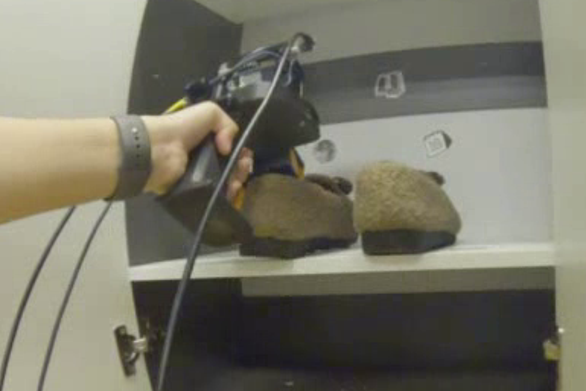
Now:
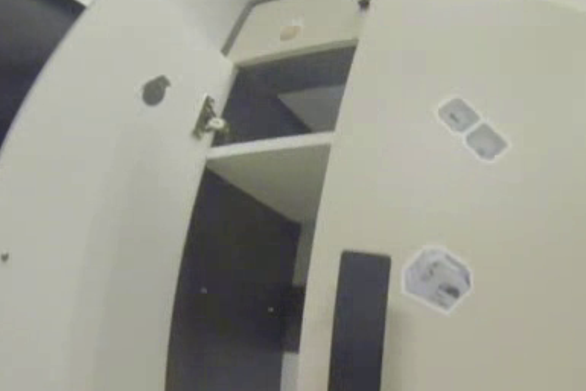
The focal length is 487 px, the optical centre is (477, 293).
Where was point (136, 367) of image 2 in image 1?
hidden
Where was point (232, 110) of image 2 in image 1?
out of view
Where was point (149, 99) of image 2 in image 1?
out of view
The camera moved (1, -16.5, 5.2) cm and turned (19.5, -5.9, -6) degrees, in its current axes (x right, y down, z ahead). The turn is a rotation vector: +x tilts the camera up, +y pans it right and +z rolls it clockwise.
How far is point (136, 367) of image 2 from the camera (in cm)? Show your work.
In image 1: hidden, so can't triangulate
Estimated depth ≈ 41.5 cm
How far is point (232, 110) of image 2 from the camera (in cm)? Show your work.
In image 1: out of view, so can't triangulate
Estimated depth ≈ 55.5 cm
